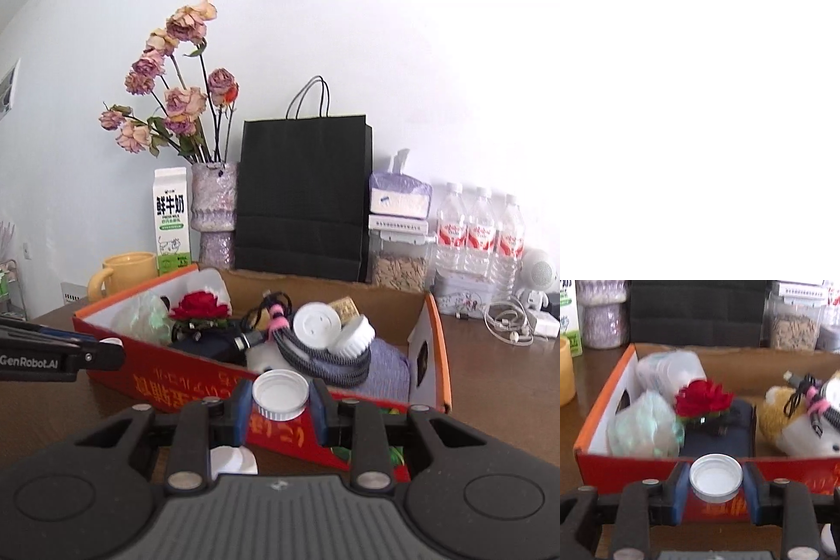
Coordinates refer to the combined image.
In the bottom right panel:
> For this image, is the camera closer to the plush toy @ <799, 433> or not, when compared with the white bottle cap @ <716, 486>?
No
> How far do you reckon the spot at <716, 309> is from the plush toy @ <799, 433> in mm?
352 mm
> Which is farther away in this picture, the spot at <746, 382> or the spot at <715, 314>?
The spot at <715, 314>
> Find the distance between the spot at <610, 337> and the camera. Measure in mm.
558 mm
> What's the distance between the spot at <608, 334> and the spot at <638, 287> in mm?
112 mm
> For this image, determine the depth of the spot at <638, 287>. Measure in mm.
505 mm
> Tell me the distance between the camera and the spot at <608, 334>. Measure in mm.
554 mm
